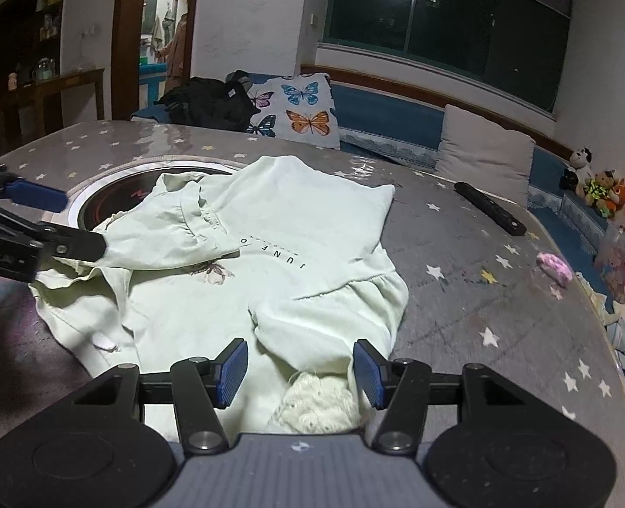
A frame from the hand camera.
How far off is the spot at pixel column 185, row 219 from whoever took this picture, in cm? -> 29.6
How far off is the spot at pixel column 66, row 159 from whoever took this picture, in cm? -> 45.4
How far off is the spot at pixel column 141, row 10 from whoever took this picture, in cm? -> 196.9
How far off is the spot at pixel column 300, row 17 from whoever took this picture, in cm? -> 164.8
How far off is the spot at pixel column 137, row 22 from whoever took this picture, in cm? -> 199.5
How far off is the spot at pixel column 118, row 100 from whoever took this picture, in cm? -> 226.0
